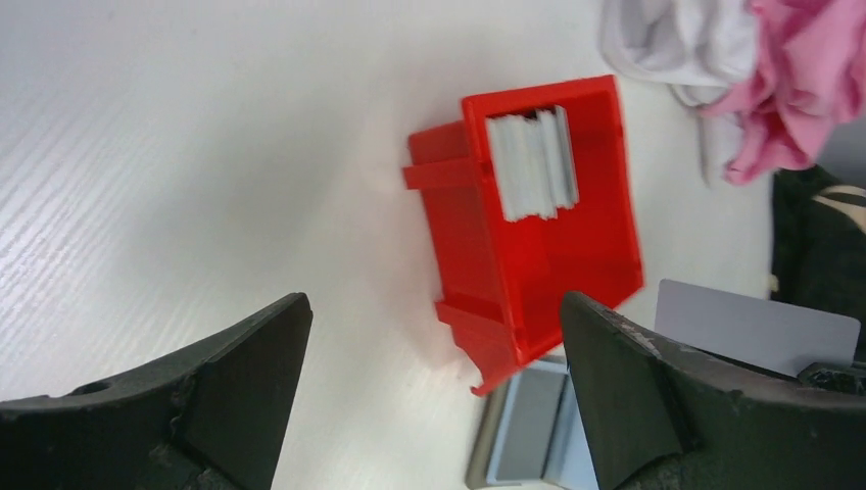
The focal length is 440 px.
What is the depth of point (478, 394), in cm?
28.2
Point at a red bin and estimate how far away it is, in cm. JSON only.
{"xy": [507, 300], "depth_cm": 23.2}
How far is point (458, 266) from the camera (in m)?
0.27
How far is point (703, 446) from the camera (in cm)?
6.9
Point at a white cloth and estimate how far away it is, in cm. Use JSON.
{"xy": [680, 43], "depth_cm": 35.1}
